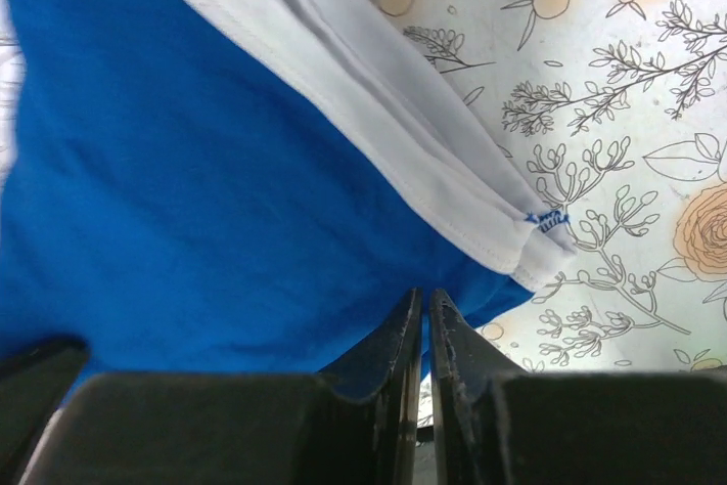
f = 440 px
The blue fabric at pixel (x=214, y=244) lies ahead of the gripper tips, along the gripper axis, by 2.6 cm.
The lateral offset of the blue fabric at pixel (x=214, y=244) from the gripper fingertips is 8.1 cm left.
